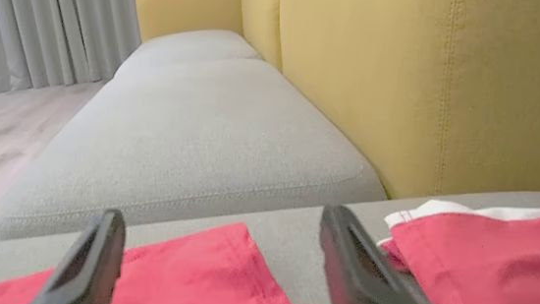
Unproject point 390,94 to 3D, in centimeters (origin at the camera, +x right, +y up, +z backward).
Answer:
(16.6, 7.8, -70.9)

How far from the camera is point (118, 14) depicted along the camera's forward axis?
359.5 centimetres

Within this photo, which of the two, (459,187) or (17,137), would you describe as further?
(17,137)

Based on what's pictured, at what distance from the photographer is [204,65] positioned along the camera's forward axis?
59.59 inches

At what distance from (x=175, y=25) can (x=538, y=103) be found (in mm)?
2508

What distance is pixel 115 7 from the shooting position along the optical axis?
3.575 meters

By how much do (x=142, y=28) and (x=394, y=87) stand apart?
245.5cm

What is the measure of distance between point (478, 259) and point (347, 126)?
2.038ft

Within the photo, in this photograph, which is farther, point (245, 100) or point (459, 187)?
point (245, 100)

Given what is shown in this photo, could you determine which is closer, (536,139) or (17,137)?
(536,139)

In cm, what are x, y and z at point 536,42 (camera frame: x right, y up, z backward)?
(29.4, 12.0, -58.0)

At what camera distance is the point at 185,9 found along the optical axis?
9.268 ft

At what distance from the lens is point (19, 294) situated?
325mm

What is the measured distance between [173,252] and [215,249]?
4.2cm

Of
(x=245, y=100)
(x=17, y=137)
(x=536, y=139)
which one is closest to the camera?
(x=536, y=139)

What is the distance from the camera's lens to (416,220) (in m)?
0.347

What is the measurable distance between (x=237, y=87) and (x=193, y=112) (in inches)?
9.58

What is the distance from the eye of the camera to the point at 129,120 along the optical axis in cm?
91.4

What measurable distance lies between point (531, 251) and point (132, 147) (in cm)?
59.4

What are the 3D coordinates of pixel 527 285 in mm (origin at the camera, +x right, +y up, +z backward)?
(141, -74, -278)

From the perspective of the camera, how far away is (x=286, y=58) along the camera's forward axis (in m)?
1.590

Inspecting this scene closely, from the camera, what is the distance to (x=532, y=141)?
61.5cm

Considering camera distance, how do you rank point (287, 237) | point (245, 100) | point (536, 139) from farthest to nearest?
point (245, 100) → point (536, 139) → point (287, 237)
